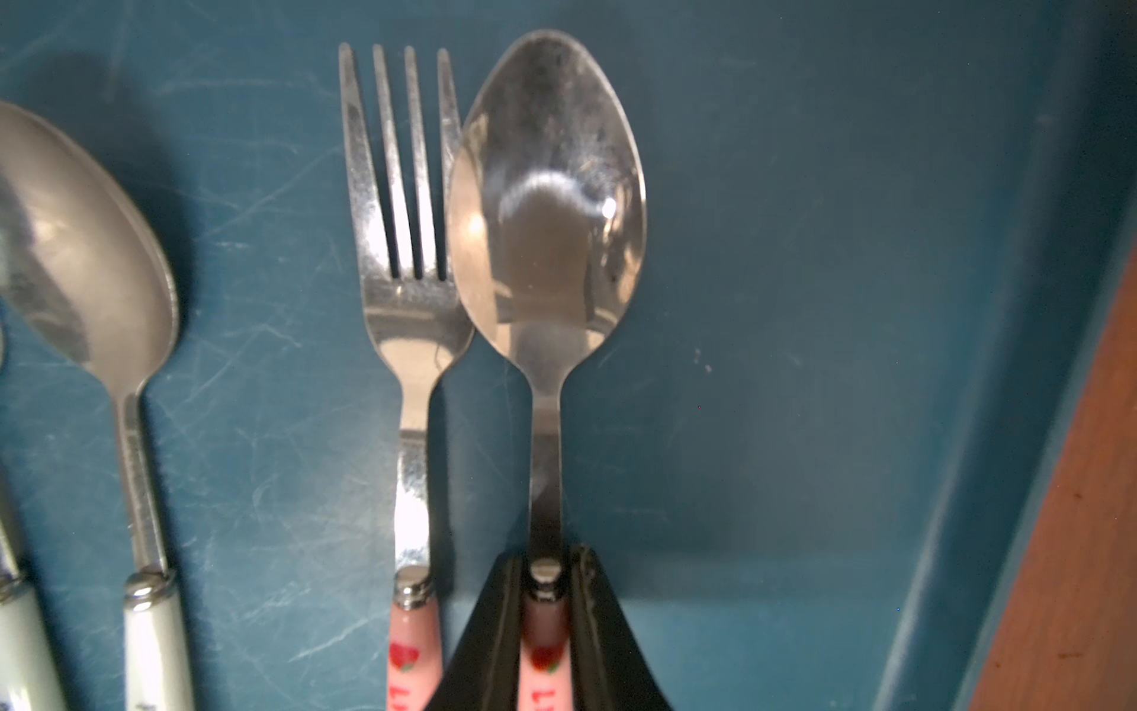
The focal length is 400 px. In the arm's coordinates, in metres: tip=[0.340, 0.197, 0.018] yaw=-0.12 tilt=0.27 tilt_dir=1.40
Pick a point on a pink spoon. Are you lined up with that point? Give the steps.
Pink spoon: pixel (546, 204)
Where the gripper would land: (553, 577)
Offset right in the image ≈ -0.001 m
Offset up in the image ≈ 0.078 m
Image right, in the arm's axes = (cos(yaw), sin(yaw)) = (cos(-0.12), sin(-0.12)) = (0.993, -0.120)
Image up, in the arm's axes = (-sin(yaw), cos(yaw)) = (0.120, 0.993)
Move = offset right * image right + offset up * image up = -0.001 * (0.993, -0.120) + 0.078 * (0.120, 0.993) = (0.008, 0.078) m
New position = tip + move = (0.340, 0.197) + (0.008, 0.078) = (0.348, 0.275) m
Length of the move = sqrt(0.008^2 + 0.078^2) = 0.078 m
Lined up (within 0.02 m)? 0.078 >= 0.02, so no
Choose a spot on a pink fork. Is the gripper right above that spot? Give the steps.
Pink fork: pixel (405, 295)
Where the gripper would land: (553, 577)
Offset right in the image ≈ -0.031 m
Offset up in the image ≈ 0.062 m
Image right, in the arm's axes = (cos(yaw), sin(yaw)) = (cos(-0.12), sin(-0.12)) = (0.993, -0.120)
Image up, in the arm's axes = (-sin(yaw), cos(yaw)) = (0.120, 0.993)
Move = offset right * image right + offset up * image up = -0.031 * (0.993, -0.120) + 0.062 * (0.120, 0.993) = (-0.023, 0.065) m
New position = tip + move = (0.340, 0.197) + (-0.023, 0.065) = (0.317, 0.262) m
Length of the move = sqrt((-0.023)^2 + 0.065^2) = 0.069 m
Lined up (within 0.02 m)? 0.069 >= 0.02, so no
